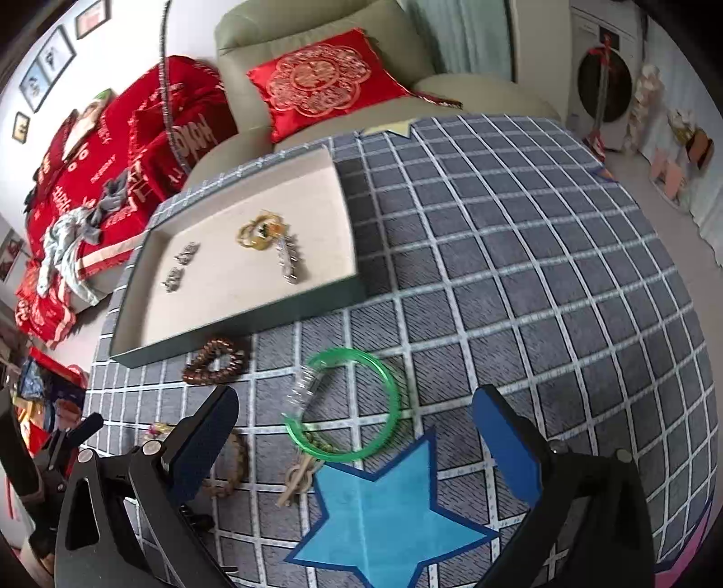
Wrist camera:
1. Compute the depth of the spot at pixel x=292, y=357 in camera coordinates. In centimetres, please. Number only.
20.1
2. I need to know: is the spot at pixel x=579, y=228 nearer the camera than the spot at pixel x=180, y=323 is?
yep
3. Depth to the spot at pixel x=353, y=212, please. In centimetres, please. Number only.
26.1
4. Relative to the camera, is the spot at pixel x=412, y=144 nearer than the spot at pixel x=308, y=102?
yep
